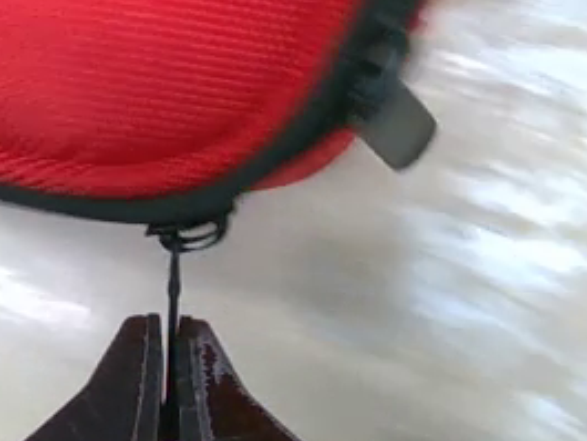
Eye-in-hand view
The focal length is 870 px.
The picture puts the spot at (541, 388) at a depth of twenty-one centimetres.
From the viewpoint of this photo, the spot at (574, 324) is twenty-one centimetres away.
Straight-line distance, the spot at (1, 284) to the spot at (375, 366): ten centimetres.
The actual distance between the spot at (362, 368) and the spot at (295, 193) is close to five centimetres.
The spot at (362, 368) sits twenty-one centimetres from the camera.
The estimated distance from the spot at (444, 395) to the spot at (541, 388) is two centimetres.
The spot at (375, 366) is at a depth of twenty-one centimetres.
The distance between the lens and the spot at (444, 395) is twenty-one centimetres.
